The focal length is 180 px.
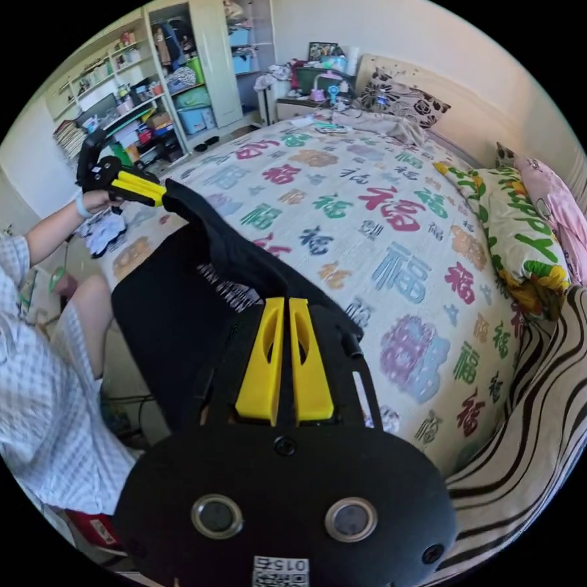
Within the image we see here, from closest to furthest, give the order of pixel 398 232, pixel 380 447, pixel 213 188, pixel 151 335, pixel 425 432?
pixel 380 447 < pixel 425 432 < pixel 151 335 < pixel 398 232 < pixel 213 188

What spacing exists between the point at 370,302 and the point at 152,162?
2.727 meters

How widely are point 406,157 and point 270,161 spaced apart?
624mm

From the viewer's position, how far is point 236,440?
0.140ft

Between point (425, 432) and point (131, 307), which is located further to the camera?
point (131, 307)

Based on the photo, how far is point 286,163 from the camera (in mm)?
567

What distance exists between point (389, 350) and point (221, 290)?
34.9 centimetres

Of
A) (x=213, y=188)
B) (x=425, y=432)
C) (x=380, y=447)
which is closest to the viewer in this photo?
(x=380, y=447)

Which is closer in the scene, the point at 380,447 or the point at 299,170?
the point at 380,447

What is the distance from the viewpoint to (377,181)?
1.712ft

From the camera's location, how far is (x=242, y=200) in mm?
482

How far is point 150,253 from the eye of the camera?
422 mm

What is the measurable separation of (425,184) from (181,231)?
860mm

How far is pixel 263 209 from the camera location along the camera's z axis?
0.459 metres

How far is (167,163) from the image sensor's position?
1.464 m

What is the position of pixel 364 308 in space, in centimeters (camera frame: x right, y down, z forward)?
(13.8, 2.8, 34.1)

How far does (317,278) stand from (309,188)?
30.5 cm

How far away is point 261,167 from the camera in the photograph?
55.9 centimetres

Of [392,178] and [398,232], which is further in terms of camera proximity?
[392,178]

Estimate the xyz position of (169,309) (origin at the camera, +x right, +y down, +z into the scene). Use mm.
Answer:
(-269, 31, 348)

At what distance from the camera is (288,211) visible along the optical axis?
451mm

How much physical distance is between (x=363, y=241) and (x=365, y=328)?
0.677ft

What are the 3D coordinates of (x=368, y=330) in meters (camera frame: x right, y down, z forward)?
(0.140, 0.067, 0.324)
